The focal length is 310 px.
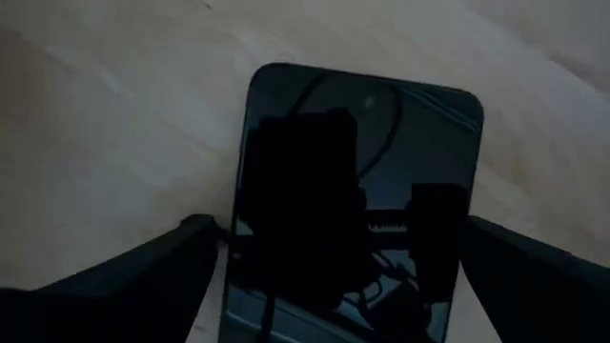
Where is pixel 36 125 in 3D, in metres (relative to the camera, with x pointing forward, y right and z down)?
(0.098, -0.086, -0.015)

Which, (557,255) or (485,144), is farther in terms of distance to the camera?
(485,144)

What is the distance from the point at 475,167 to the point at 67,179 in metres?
0.13

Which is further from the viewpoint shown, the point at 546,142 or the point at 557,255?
the point at 546,142

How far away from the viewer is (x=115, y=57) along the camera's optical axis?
9.7 cm

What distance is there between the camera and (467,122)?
100mm

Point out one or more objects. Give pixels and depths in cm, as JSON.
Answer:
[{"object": "black phone", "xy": [357, 152], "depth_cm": 9.9}]

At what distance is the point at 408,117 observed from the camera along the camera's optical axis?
0.10 metres

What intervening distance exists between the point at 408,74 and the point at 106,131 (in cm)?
9.9

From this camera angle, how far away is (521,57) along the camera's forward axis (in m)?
0.10

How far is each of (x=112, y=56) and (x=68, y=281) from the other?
2.77 inches

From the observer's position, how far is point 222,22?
0.321 feet

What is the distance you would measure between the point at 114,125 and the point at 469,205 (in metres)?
0.12

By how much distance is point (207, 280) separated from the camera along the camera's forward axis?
9.5cm

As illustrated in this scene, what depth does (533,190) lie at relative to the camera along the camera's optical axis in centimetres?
10.4

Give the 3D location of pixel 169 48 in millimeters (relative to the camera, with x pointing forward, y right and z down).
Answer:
(98, -43, -40)

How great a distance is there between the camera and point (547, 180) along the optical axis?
0.10 meters
